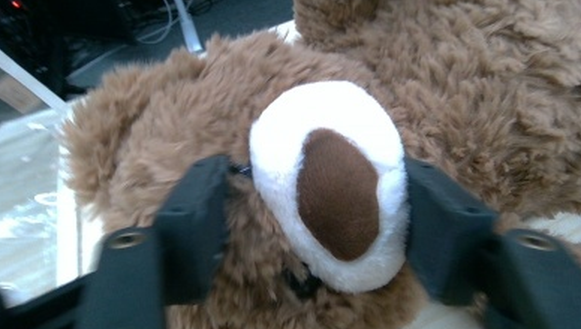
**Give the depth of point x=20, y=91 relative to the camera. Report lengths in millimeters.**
252mm

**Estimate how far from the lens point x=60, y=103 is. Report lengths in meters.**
0.281m

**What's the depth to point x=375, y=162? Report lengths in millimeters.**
94mm

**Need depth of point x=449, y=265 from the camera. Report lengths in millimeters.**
75mm

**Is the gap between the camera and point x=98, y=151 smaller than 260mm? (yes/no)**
yes

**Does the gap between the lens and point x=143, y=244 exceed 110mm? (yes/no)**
no

